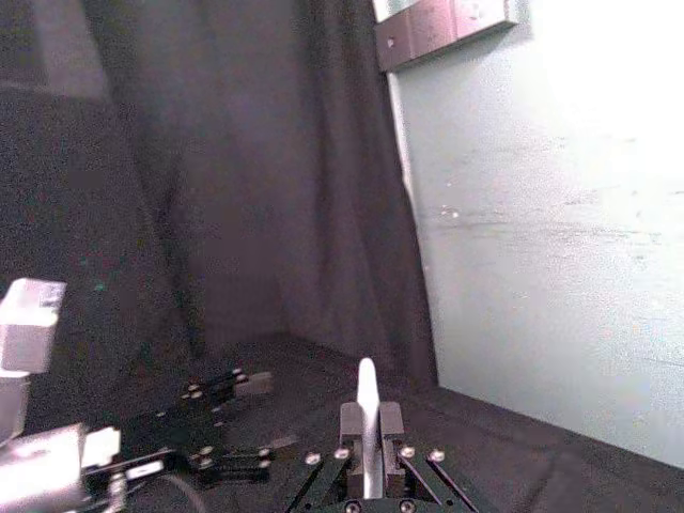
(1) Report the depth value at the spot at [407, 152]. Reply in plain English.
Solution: The scene depth at the spot at [407, 152] is 0.873 meters.
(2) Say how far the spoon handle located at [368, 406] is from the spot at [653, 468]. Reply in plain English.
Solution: A string stretched from the spoon handle located at [368, 406] to the spot at [653, 468] would measure 0.362 meters.
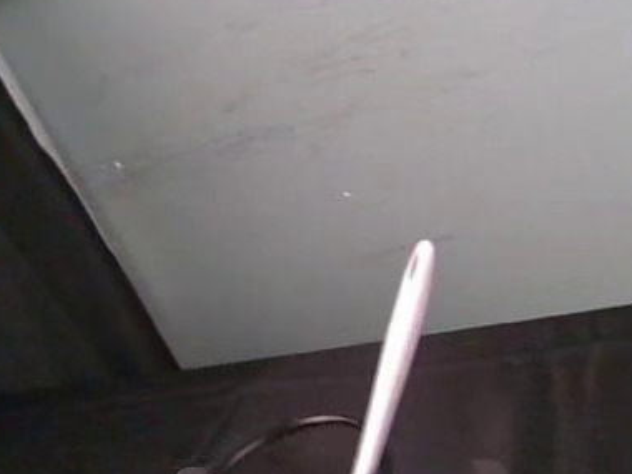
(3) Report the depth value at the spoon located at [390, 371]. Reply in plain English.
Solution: The scene depth at the spoon located at [390, 371] is 0.251 meters.
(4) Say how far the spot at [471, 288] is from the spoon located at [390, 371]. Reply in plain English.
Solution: A string stretched from the spot at [471, 288] to the spoon located at [390, 371] would measure 0.621 meters.
